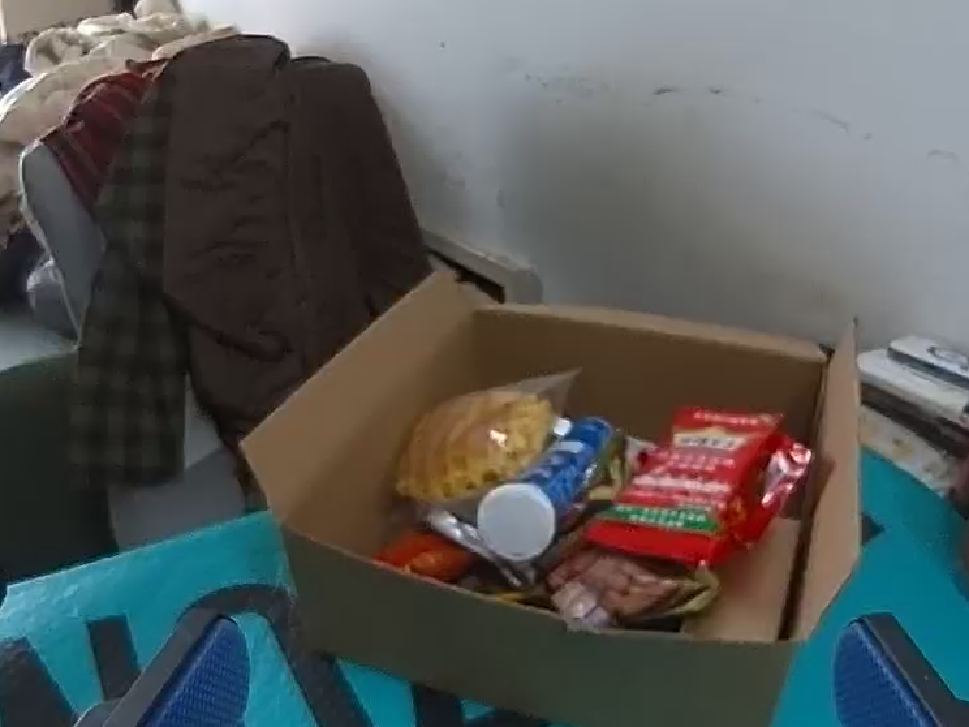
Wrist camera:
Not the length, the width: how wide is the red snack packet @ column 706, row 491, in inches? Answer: Somewhere near 2.7 in.
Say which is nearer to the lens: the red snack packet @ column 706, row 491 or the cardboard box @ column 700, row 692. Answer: The cardboard box, I think.
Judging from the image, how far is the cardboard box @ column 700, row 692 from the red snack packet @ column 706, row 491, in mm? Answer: Around 98 mm.
